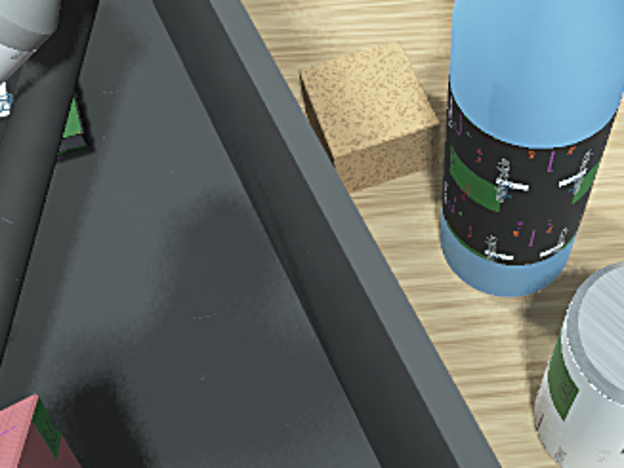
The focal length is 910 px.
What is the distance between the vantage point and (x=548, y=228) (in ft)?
1.414

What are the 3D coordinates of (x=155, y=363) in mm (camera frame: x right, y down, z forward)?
(-81, 68, 499)

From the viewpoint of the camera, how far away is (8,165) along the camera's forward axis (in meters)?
0.417

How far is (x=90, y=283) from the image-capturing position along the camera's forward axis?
1.723 ft

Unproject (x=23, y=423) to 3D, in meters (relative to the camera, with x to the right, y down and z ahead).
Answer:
(-0.088, 0.058, 0.296)

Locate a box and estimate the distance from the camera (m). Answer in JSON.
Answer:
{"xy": [371, 115], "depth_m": 0.511}

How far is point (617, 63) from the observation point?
1.096ft

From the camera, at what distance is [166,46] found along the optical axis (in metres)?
0.602

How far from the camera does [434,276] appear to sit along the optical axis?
0.509m

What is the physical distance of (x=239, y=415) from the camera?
48.1cm

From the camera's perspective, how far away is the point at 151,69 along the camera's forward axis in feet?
1.950
